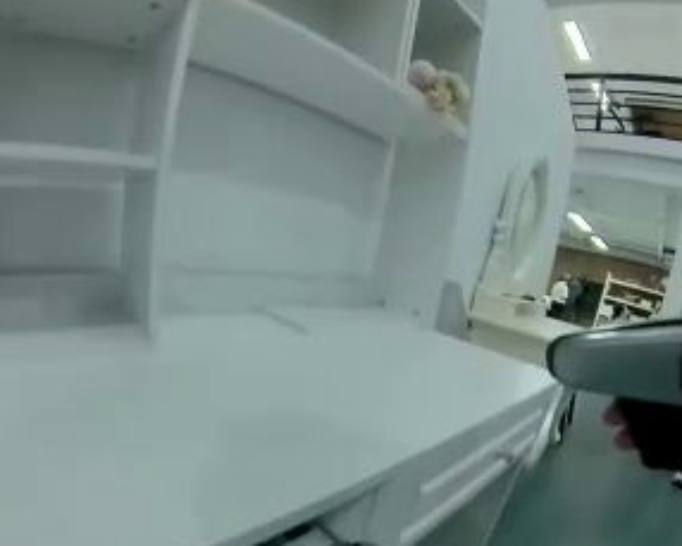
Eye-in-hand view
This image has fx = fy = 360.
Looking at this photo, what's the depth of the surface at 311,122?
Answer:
87.5 centimeters
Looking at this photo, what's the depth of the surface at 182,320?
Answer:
63.2 centimeters
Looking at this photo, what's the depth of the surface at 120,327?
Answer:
52.9 centimeters
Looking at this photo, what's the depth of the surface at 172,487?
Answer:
20.4 centimeters
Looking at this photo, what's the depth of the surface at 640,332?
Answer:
13.0 centimeters
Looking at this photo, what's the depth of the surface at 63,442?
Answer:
22.4 centimeters
